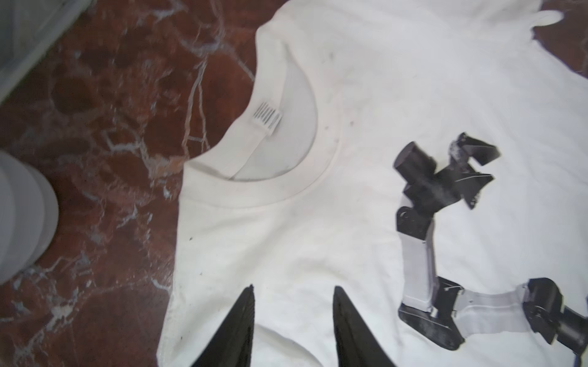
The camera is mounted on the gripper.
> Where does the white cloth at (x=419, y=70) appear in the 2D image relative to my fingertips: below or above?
Above
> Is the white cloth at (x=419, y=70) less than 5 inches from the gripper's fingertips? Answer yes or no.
No
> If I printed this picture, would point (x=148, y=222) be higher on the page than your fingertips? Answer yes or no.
Yes
